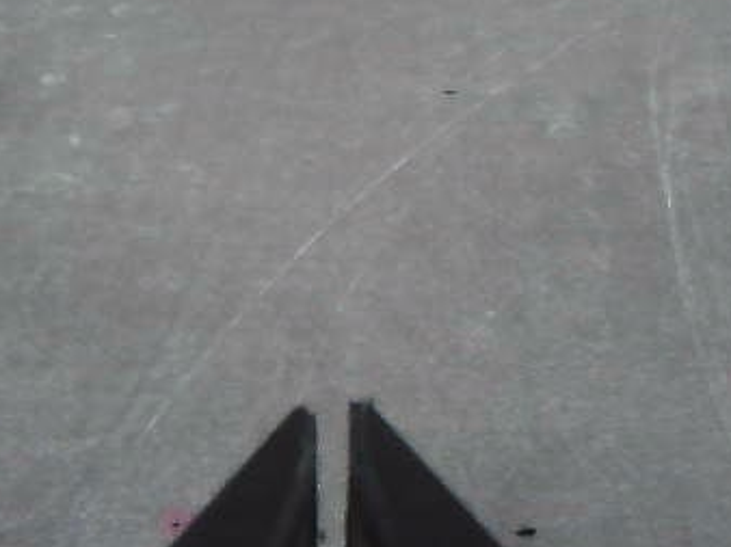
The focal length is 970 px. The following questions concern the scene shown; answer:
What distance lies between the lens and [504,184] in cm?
38.5

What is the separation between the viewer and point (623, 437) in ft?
0.928

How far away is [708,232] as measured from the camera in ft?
1.192

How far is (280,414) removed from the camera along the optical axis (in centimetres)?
28.5

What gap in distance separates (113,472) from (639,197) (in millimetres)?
224

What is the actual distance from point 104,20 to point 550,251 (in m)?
0.280

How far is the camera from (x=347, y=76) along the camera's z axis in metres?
0.455

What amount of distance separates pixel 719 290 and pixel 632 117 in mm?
121

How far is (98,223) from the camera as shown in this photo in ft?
1.167

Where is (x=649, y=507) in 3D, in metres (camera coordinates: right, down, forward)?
(0.074, 0.061, 0.264)

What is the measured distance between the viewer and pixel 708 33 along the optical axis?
50.6cm

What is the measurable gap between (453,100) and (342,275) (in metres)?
0.139

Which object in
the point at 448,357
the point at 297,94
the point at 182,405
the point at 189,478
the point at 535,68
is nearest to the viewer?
the point at 189,478

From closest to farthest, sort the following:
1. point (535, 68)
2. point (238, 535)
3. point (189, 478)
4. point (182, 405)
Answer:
point (238, 535), point (189, 478), point (182, 405), point (535, 68)

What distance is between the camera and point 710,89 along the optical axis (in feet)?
1.494

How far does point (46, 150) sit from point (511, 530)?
24.7 cm

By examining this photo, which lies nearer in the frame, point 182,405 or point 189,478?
point 189,478

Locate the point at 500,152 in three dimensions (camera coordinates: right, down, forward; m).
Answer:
(0.056, -0.050, 0.404)

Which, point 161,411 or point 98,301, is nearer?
point 161,411

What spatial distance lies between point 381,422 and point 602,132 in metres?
0.328

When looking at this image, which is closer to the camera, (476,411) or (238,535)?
(238,535)

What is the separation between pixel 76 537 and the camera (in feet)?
0.819

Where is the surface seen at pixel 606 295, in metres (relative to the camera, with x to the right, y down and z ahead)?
(0.081, 0.007, 0.334)
